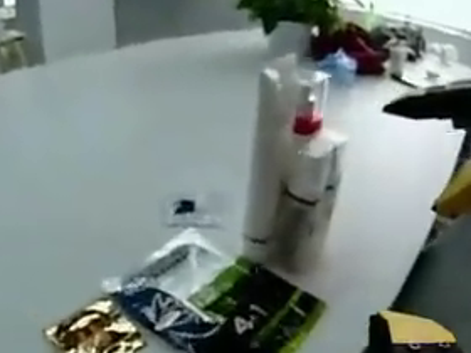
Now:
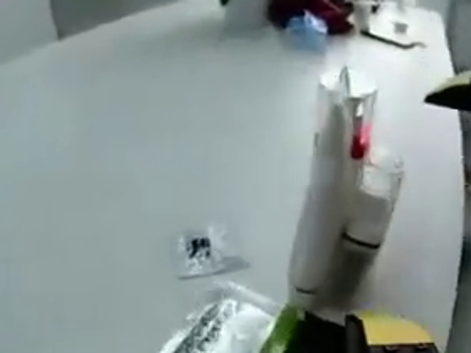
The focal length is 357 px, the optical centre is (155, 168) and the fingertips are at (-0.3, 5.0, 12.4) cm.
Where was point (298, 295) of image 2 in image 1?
[250, 245]
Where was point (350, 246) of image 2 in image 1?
[292, 202]
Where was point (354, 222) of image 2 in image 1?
[292, 181]
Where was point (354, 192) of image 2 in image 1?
[292, 156]
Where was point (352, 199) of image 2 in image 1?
[289, 161]
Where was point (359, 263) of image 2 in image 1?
[298, 218]
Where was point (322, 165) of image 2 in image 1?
[260, 125]
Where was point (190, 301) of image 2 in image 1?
[164, 240]
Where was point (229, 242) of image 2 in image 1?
[211, 206]
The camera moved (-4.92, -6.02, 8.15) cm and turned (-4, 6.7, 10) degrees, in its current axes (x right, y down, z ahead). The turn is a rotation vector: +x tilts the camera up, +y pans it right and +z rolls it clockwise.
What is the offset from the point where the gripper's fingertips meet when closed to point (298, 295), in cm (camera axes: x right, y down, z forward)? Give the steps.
Match in image 1: (250, 245)
Lens distortion: too large to triangulate
Estimated depth ≈ 23.5 cm
Right of the camera ≈ 10.5 cm
Down from the camera ≈ 9.3 cm
From the fingertips = (right, down, depth) − fingertips = (10.5, 9.3, 23.5) − (-0.3, 5.0, 12.4) = (10.8, 4.3, 11.1) cm
Between the fingers? no
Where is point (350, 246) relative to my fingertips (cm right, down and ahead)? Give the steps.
Match in image 1: (292, 202)
Lens distortion: too large to triangulate
Estimated depth ≈ 20.2 cm
Right of the camera ≈ 12.6 cm
Down from the camera ≈ 5.0 cm
From the fingertips = (right, down, depth) − fingertips = (12.6, 5.0, 20.2) − (-0.3, 5.0, 12.4) = (12.9, 0.0, 7.8) cm
Between the fingers? no
